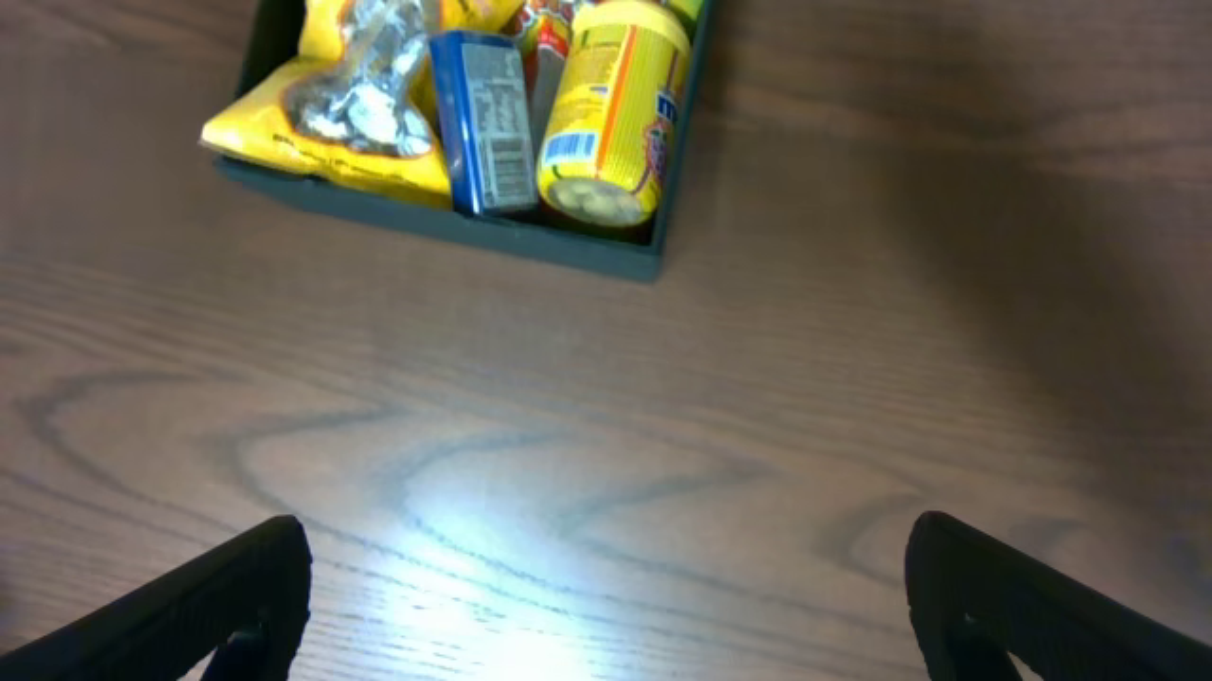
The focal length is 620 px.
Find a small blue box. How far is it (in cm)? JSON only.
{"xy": [478, 59], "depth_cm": 25.7}
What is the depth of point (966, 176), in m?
0.325
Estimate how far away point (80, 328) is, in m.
0.343
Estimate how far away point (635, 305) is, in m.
0.329
